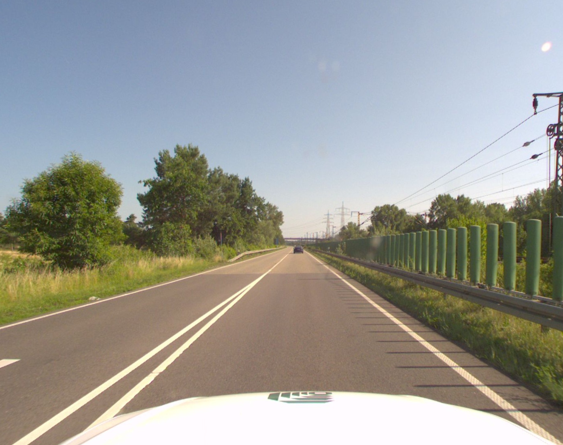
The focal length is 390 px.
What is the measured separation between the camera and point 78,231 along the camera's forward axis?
17171 millimetres

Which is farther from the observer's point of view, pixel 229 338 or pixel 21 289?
pixel 21 289

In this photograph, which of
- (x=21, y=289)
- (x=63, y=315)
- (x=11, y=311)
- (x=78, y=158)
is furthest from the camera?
(x=78, y=158)

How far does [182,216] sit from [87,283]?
1875 cm

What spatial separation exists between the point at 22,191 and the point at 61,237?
2851 mm

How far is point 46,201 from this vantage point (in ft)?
54.5

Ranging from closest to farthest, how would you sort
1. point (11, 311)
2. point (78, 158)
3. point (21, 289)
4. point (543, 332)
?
point (543, 332), point (11, 311), point (21, 289), point (78, 158)

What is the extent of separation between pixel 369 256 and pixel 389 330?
13498 mm

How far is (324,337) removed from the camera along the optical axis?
638cm

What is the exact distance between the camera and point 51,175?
17.4m

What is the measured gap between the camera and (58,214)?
16973mm

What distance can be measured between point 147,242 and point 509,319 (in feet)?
115

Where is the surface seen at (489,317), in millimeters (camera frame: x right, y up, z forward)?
(3768, -1696, 6868)

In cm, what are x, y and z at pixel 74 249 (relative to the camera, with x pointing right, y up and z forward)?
(-947, -126, 1833)

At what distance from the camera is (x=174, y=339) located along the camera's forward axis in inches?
252

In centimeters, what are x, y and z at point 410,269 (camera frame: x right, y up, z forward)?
(422, -153, 1260)

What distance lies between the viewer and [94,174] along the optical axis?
17.2 meters

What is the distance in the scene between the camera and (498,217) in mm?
72849

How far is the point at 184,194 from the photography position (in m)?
33.2

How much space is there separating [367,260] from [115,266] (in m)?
12.9

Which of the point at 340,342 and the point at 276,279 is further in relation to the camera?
the point at 276,279

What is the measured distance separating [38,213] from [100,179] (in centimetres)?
324

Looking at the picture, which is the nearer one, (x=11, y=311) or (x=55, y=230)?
(x=11, y=311)
